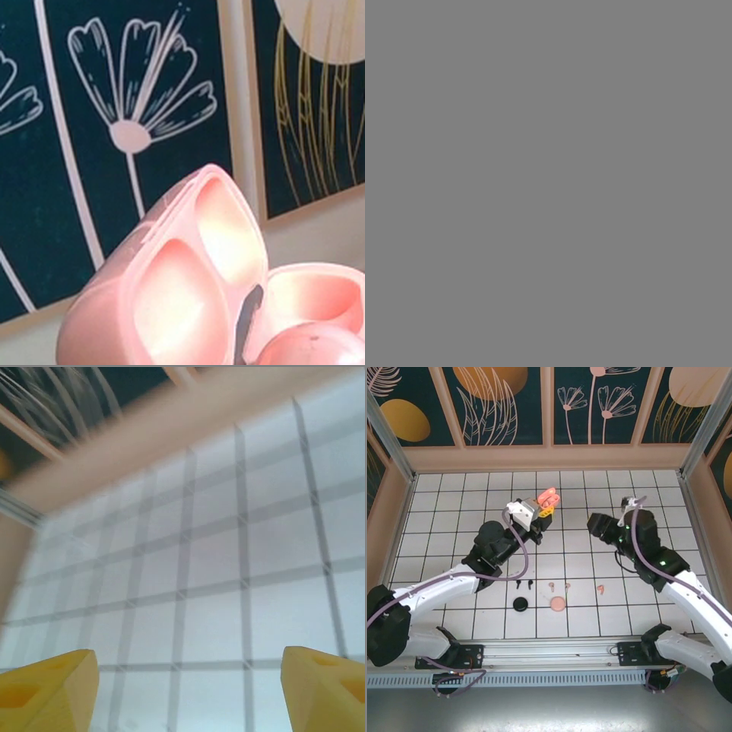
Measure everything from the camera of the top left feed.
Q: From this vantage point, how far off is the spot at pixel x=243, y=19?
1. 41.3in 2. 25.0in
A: 2. 25.0in
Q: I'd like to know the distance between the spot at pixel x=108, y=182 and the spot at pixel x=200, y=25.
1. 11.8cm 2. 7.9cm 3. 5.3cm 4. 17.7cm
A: 4. 17.7cm
